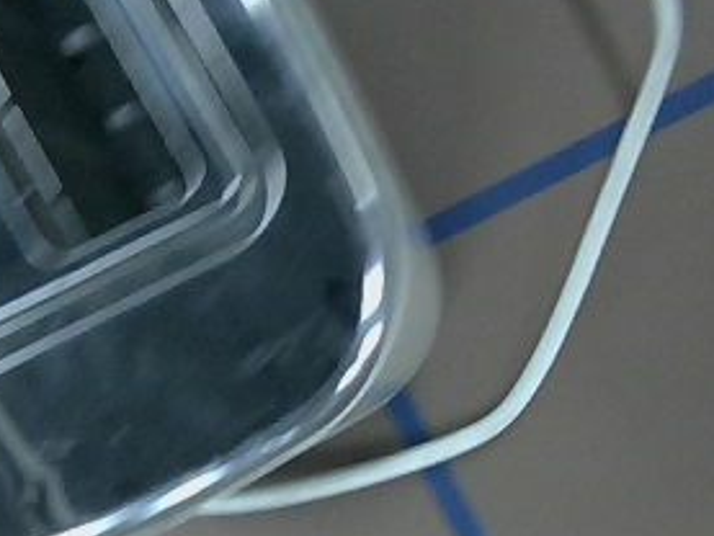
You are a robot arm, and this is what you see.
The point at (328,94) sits 24 cm from the camera.
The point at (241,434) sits 24 cm from the camera.
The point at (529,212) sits 41 cm from the camera.
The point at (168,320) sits 24 cm from the camera.
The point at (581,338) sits 41 cm from the camera.
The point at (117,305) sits 24 cm from the camera.
